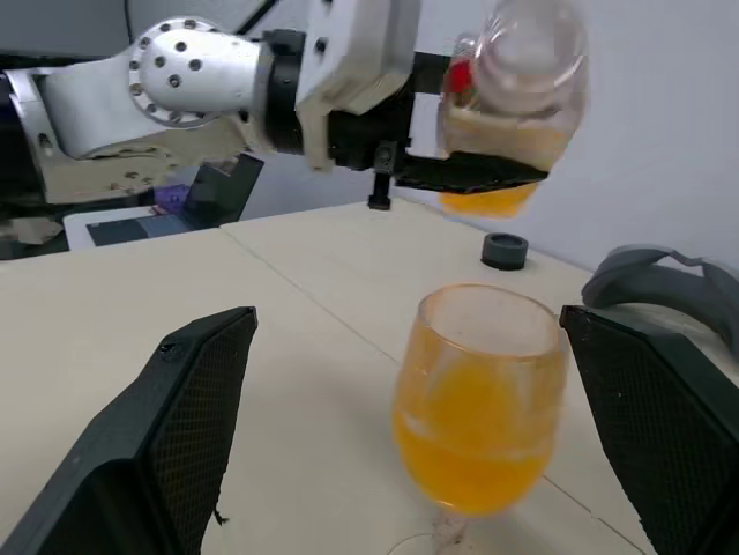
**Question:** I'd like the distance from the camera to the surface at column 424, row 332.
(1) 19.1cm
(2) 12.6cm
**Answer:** (1)

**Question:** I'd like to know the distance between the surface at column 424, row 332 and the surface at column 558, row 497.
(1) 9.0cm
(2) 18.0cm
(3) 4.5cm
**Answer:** (2)

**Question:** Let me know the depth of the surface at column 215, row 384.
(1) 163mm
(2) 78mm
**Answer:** (2)

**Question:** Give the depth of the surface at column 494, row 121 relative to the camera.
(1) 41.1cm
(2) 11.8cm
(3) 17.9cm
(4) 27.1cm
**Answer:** (3)

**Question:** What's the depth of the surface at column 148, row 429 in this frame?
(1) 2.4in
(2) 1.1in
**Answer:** (1)

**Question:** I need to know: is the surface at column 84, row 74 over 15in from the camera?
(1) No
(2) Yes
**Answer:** (1)

